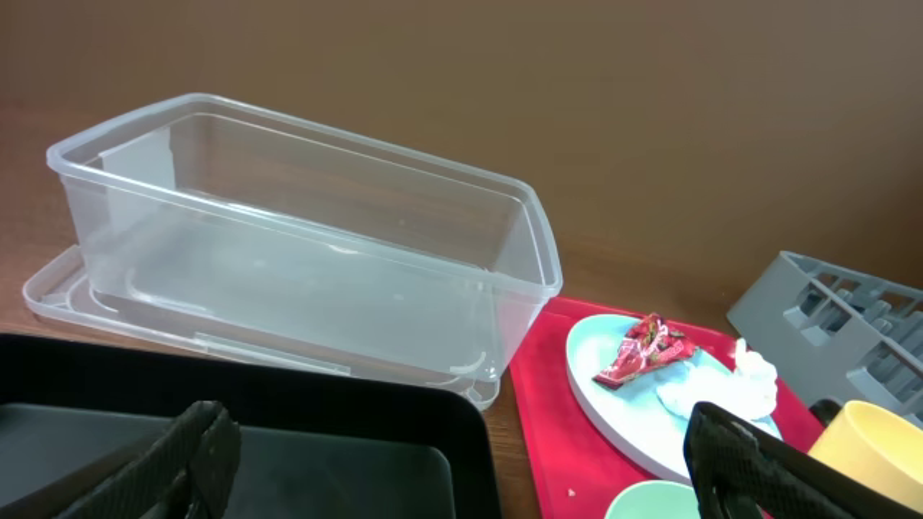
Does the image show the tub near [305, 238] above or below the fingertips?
above
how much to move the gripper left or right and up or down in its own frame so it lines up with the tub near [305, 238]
left 8.9 centimetres / down 3.4 centimetres
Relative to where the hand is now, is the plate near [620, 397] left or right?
right
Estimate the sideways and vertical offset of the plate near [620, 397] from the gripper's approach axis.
right 13.1 centimetres / down 19.7 centimetres
